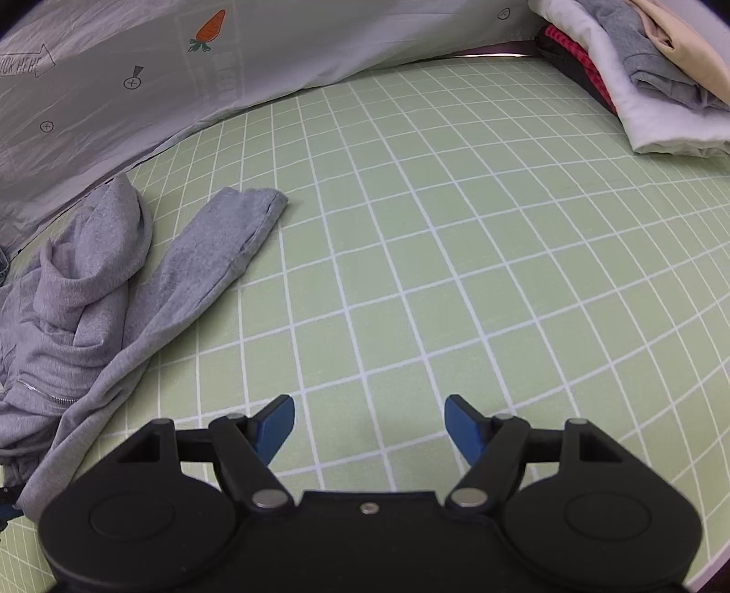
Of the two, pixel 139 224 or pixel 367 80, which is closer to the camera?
pixel 139 224

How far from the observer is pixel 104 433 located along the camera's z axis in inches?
7.91

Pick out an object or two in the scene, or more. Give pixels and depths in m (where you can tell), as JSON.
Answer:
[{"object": "hoodie", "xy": [77, 292]}, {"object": "grey printed sheet", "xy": [182, 73], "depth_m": 0.333}, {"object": "mat", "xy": [456, 255], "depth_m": 0.235}]

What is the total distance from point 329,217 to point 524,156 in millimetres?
198

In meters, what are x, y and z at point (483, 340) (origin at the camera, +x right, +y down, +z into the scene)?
(0.068, 0.014, 0.202)

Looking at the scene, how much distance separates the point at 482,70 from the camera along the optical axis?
392mm

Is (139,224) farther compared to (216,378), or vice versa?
(139,224)

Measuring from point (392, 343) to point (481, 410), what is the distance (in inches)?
2.65

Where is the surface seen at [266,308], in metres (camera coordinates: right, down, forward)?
(-0.076, -0.006, 0.235)

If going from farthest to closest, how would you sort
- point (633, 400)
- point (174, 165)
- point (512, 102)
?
point (174, 165), point (512, 102), point (633, 400)

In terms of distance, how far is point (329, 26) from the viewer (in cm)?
33.4

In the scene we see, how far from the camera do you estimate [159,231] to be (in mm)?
304

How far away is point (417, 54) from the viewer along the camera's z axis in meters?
0.398

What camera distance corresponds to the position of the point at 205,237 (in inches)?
10.48

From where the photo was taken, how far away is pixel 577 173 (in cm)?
26.4

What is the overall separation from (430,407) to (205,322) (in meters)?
0.173

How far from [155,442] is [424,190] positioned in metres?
0.260

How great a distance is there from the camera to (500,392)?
18.6cm
